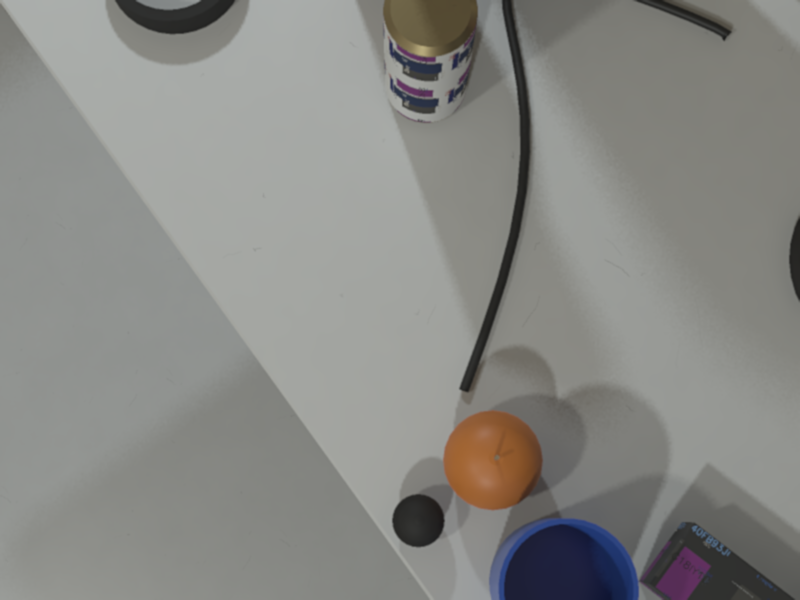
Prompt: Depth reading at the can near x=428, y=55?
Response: 74.1 cm.

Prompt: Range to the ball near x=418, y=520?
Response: 79.7 cm.

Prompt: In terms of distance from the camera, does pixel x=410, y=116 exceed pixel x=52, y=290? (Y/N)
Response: N.

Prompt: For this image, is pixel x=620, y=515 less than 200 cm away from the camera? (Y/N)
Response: Y.

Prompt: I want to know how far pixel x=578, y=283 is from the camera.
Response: 85.3 cm.

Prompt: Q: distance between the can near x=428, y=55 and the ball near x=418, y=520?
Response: 27.3 cm.

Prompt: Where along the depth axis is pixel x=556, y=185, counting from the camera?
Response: 86.3 cm.

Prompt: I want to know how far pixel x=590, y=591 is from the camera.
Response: 81.8 cm.

